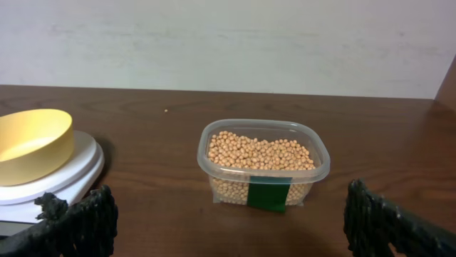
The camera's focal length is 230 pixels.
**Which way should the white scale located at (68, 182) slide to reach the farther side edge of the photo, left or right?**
Right.

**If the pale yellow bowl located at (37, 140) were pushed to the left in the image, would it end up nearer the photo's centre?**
No.

